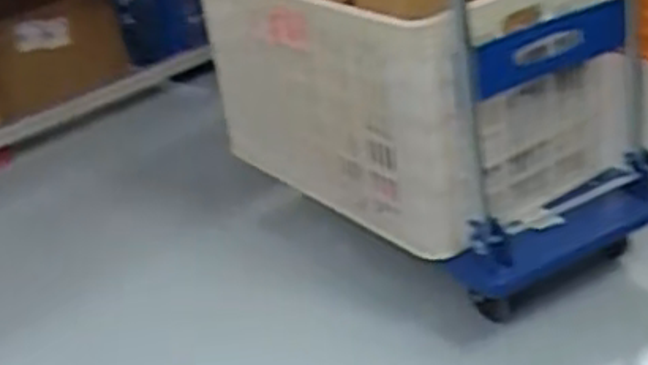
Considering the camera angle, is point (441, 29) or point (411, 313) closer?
point (441, 29)

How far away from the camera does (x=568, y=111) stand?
1549 mm

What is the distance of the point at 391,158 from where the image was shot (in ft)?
4.913

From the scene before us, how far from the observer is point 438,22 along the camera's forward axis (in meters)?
1.288

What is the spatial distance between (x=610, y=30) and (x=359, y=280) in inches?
23.82

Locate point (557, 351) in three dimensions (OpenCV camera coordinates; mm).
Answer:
(384, 278, 1492)

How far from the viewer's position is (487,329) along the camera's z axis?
59.28 inches

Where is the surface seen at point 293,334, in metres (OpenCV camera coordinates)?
(-0.058, 0.287, 1.735)

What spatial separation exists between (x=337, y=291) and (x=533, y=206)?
381 millimetres

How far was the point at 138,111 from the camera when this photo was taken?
2.528 metres

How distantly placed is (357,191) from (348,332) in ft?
0.839

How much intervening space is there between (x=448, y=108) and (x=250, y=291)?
24.05 inches

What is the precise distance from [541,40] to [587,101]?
0.193m

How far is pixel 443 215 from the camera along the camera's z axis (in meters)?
1.443

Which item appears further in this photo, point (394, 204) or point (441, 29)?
point (394, 204)

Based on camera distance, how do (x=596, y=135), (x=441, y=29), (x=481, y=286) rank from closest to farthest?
(x=441, y=29), (x=481, y=286), (x=596, y=135)

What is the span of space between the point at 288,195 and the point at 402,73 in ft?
1.791

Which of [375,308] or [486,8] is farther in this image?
[375,308]

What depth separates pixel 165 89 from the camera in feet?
8.690

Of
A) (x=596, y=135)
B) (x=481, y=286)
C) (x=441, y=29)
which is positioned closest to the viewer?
(x=441, y=29)

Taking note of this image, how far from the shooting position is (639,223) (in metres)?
1.556

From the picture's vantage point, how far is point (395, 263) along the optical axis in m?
1.556

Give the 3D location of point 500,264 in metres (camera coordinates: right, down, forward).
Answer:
(0.286, 0.133, 1.469)
